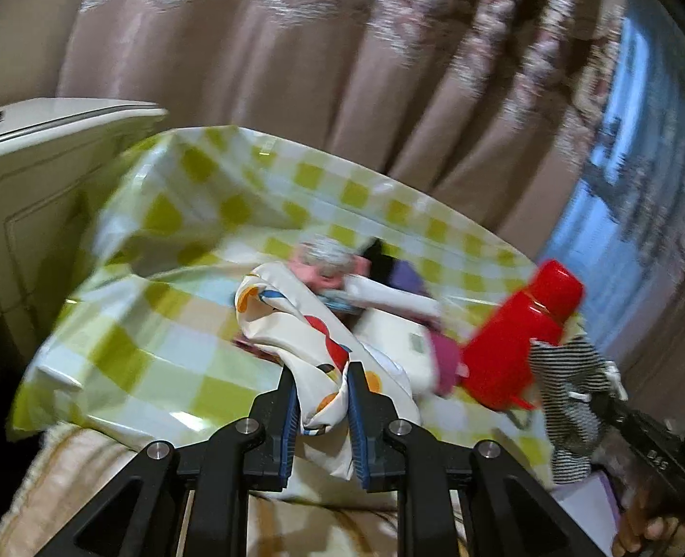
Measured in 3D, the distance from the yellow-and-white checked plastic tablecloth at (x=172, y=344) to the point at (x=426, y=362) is 248 mm.
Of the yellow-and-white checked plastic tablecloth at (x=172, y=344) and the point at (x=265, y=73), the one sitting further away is the point at (x=265, y=73).
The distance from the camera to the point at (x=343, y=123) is 613 mm.
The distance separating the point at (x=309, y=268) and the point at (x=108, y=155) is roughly 341 mm.
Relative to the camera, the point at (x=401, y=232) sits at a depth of 693 mm.
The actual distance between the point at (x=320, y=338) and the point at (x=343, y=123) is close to 621 mm.
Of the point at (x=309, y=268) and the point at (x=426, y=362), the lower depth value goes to the point at (x=426, y=362).
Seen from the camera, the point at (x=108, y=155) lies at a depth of 299 mm.
